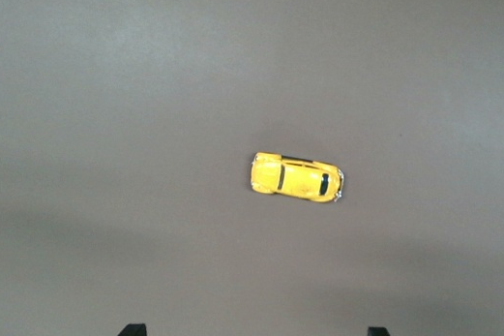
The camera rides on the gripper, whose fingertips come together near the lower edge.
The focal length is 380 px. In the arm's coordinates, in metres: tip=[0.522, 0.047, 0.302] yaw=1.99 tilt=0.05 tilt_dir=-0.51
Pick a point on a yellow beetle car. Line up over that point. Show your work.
Yellow beetle car: pixel (298, 177)
Where the gripper would land: (282, 210)
Error right in the picture ≈ 0.019 m
Error up in the picture ≈ 0.044 m
Picture right, in the arm's axes = (cos(yaw), sin(yaw)) = (cos(1.99), sin(1.99)) = (-0.407, 0.913)
Picture up, in the arm's axes = (-sin(yaw), cos(yaw)) = (-0.913, -0.407)
Move = error right * picture right + error up * picture up = 0.019 * (-0.407, 0.913) + 0.044 * (-0.913, -0.407) = (-0.048, -0.001) m
New position = tip + move = (0.522, 0.047) + (-0.048, -0.001) = (0.474, 0.046) m
Distance to move = sqrt((-0.048)^2 + (-0.001)^2) = 0.048 m
Lined up to begin with (within 0.02 m)? 0.048 >= 0.02, so no
